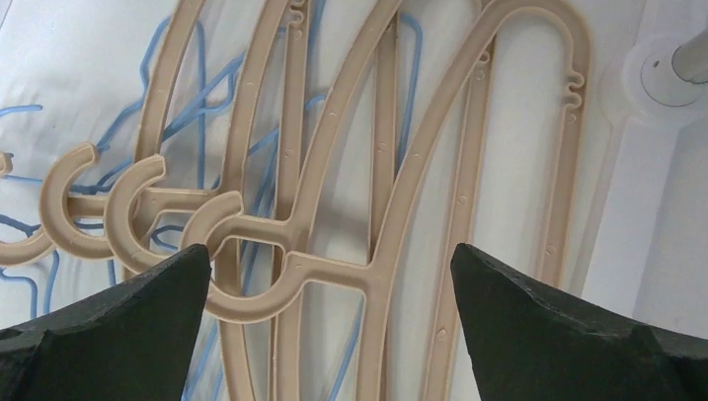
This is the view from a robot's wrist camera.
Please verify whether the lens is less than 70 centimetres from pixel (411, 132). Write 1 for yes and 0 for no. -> 1
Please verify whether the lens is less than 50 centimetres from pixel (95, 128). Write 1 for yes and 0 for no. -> 1
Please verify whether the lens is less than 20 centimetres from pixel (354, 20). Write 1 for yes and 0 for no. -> 0
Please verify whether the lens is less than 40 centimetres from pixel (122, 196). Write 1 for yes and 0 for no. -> 1
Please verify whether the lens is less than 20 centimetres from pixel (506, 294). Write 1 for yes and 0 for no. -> 1
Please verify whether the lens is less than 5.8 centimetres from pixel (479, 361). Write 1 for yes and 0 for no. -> 0
